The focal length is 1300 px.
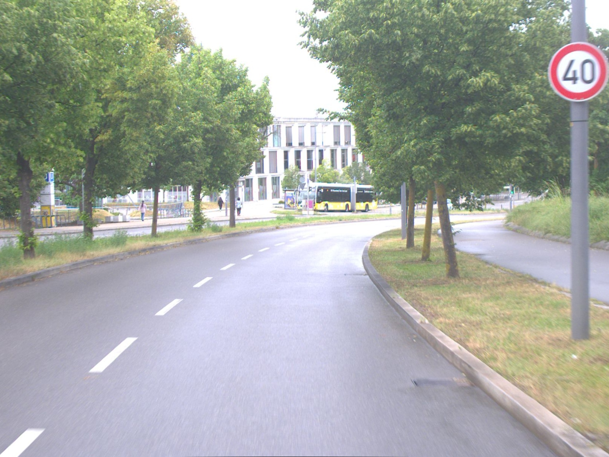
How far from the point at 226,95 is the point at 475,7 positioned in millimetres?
28459

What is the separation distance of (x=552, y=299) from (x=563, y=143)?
166 inches

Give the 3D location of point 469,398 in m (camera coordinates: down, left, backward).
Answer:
(1.34, -1.31, -10.44)

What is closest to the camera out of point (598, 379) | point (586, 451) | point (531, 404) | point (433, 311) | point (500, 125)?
point (586, 451)

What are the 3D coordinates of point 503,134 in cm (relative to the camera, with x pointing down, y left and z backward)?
(-152, -325, -2133)

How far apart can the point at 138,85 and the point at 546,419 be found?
2932cm

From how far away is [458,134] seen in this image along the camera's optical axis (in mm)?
22170

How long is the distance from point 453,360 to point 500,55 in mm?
9204

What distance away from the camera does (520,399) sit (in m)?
9.71

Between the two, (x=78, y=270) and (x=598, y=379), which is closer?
(x=598, y=379)

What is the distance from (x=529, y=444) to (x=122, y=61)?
2262 centimetres

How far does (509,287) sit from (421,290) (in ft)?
4.82

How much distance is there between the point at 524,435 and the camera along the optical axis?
28.9 ft

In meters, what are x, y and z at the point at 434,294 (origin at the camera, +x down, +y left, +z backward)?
(1.06, -2.10, -21.02)

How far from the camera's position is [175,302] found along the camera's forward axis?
1982 centimetres

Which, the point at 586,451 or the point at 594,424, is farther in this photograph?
the point at 594,424

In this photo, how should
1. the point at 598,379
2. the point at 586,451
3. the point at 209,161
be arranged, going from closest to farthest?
the point at 586,451 < the point at 598,379 < the point at 209,161

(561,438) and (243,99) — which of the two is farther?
(243,99)

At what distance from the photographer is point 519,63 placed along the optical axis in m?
21.2

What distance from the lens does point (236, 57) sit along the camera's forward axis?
5830 centimetres

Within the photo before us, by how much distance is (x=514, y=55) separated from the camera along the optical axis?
69.5 feet

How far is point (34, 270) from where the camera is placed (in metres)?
25.5

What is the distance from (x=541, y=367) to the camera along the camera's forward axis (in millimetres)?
11607
